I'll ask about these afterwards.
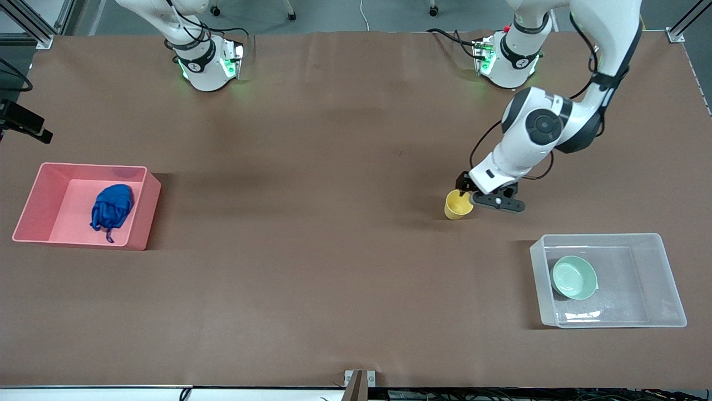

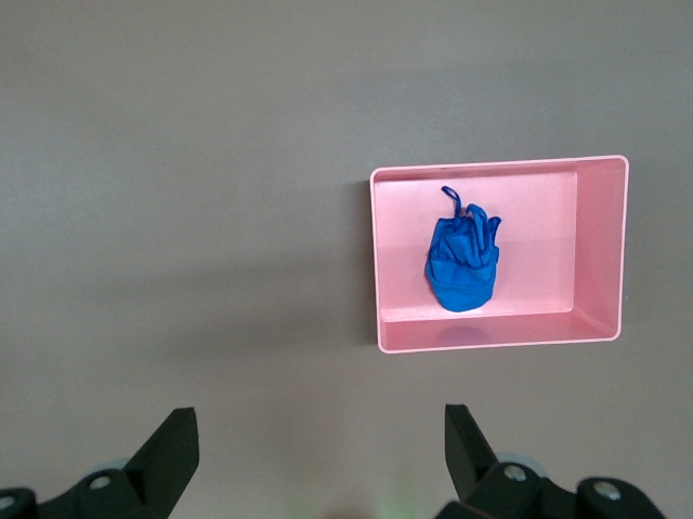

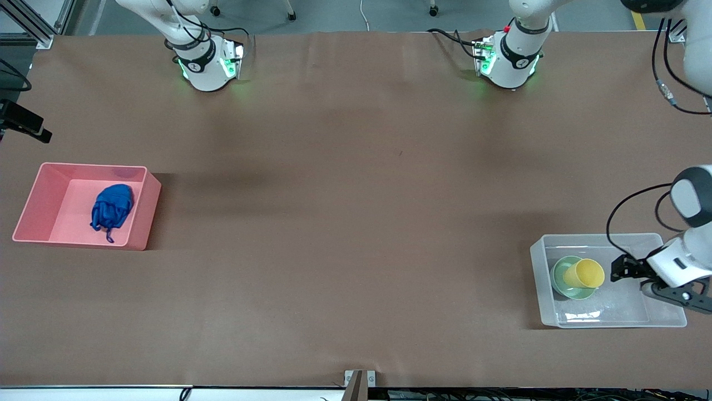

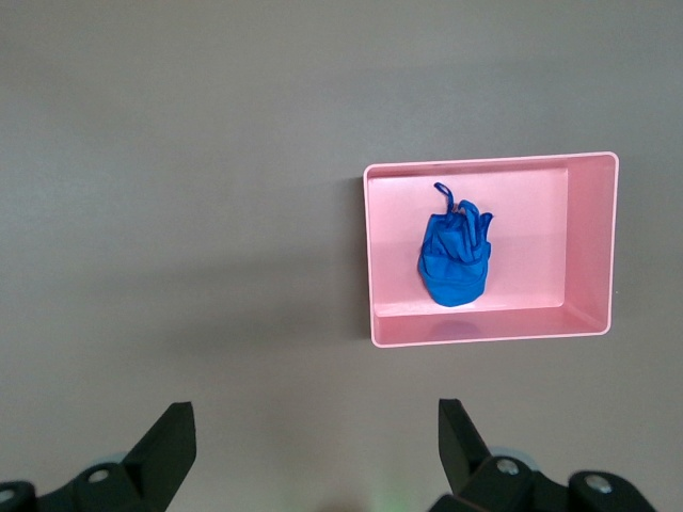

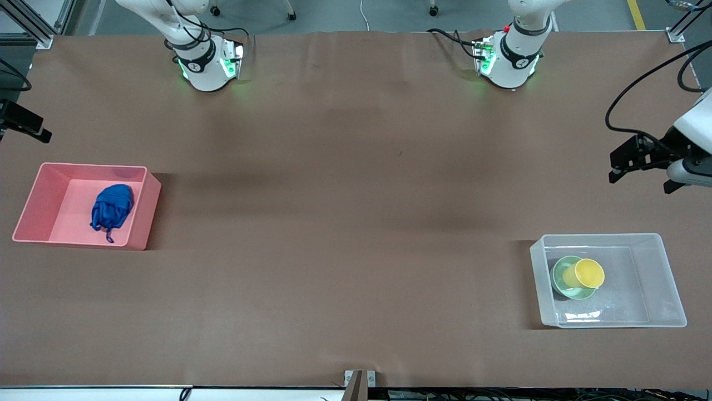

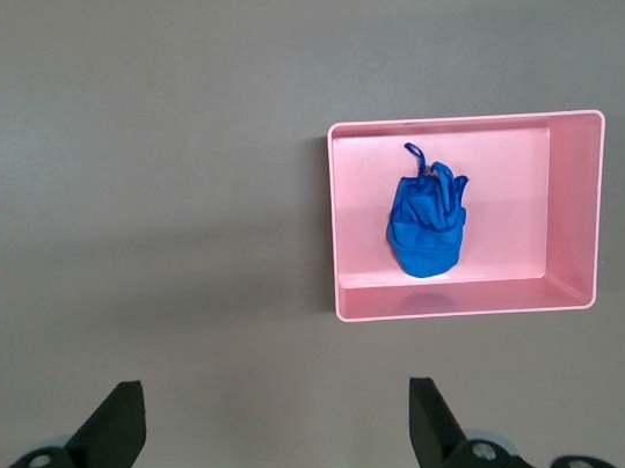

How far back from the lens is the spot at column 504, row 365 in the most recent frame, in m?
About 0.680 m.

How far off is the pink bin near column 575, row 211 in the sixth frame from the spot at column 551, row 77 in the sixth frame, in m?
About 0.185 m.

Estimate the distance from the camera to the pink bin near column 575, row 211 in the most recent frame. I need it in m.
About 0.573 m.

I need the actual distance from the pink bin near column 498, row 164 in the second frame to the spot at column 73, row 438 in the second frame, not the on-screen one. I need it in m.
About 0.786 m.

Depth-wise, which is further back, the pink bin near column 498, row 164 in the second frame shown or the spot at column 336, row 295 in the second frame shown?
The spot at column 336, row 295 in the second frame shown.

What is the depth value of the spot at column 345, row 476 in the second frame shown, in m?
About 0.697 m.

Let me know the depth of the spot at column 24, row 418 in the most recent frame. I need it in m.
About 0.690 m.

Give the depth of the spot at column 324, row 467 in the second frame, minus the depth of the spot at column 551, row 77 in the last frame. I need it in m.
0.095 m.

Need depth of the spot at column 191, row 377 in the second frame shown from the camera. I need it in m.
About 0.669 m.

